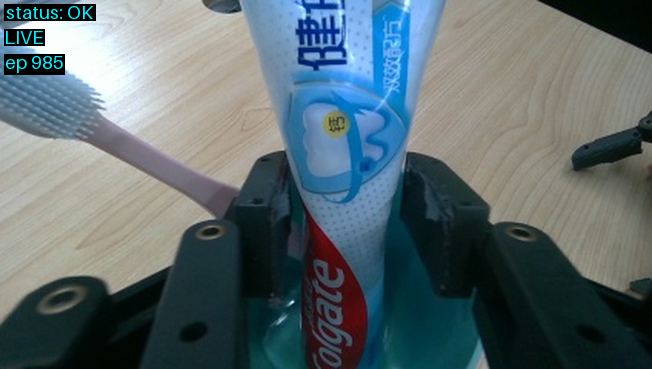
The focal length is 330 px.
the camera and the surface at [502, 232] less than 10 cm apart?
yes
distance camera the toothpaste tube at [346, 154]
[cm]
7.2
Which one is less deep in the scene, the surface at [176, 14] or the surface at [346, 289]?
surface at [346, 289]
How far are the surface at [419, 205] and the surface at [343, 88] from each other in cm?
4.2
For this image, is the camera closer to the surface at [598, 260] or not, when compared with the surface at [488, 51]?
yes
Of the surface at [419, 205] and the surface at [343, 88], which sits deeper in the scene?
surface at [419, 205]
